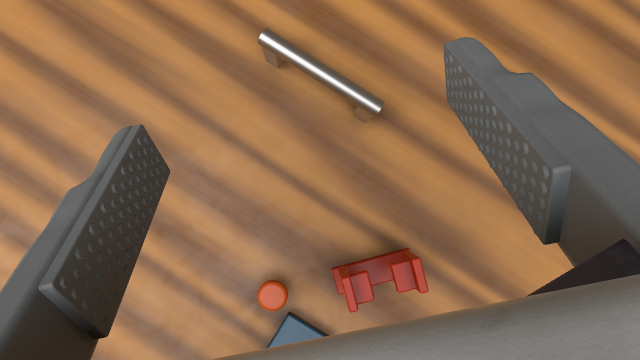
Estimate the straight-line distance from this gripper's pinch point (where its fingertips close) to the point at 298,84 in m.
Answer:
0.265

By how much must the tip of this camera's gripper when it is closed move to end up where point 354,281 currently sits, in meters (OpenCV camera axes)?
(0.038, 0.109, 0.200)

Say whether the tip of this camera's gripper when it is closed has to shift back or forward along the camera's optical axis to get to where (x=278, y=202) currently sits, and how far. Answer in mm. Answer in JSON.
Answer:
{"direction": "forward", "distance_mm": 252}

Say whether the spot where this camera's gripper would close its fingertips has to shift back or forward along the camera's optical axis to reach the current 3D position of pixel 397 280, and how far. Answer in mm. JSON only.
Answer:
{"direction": "forward", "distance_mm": 201}

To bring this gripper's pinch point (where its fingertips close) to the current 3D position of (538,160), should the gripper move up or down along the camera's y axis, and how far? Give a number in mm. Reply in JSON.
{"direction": "down", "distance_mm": 20}

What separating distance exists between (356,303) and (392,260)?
73 millimetres

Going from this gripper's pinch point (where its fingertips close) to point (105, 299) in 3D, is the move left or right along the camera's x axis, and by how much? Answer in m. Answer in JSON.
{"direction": "left", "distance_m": 0.046}

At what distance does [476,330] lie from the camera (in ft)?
0.146

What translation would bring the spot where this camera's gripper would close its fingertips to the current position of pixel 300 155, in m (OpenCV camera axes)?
(-0.010, 0.000, 0.254)

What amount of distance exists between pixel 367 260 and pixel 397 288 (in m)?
0.051

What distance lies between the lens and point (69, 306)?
9.3cm

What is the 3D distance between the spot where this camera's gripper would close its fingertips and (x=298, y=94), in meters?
0.263

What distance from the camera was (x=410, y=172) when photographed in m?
0.401

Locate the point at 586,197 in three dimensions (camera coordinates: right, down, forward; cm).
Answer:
(4.8, 0.3, 7.4)

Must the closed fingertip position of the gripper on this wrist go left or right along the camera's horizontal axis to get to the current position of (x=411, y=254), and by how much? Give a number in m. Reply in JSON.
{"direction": "right", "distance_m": 0.087}

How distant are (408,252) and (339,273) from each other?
65mm

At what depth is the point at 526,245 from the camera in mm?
403

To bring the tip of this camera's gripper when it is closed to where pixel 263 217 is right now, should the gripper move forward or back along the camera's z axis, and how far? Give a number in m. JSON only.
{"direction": "forward", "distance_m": 0.252}

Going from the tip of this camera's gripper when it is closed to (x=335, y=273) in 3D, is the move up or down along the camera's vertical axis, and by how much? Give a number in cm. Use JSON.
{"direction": "down", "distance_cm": 11.2}

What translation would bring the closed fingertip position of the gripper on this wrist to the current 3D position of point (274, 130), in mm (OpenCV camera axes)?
(-36, -24, 254)
